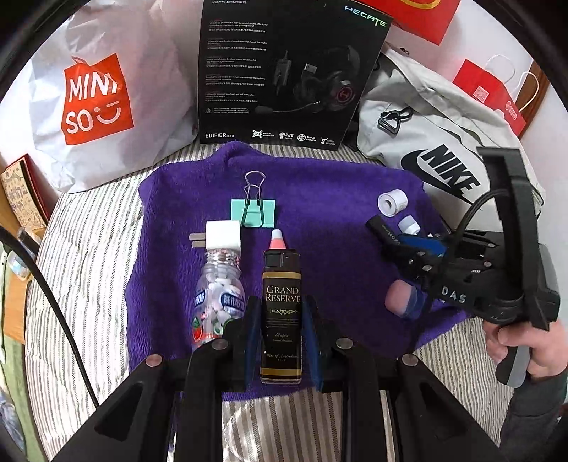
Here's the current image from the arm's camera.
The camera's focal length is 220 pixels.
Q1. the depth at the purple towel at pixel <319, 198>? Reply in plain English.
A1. The purple towel at pixel <319, 198> is at a depth of 24.4 cm.

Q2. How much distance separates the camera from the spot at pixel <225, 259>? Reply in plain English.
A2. The spot at pixel <225, 259> sits 16.0 cm from the camera.

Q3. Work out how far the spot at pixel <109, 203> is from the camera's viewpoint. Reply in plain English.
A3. The spot at pixel <109, 203> sits 20.0 cm from the camera.

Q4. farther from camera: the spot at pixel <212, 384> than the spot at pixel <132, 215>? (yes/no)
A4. No.

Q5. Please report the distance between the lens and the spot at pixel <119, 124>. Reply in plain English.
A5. The depth of the spot at pixel <119, 124> is 14.1 cm.

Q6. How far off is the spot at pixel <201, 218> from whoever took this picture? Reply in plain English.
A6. From where the picture was taken, the spot at pixel <201, 218> is about 20.2 cm away.

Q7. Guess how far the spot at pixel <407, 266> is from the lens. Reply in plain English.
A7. From the lens, the spot at pixel <407, 266> is about 17.3 cm away.

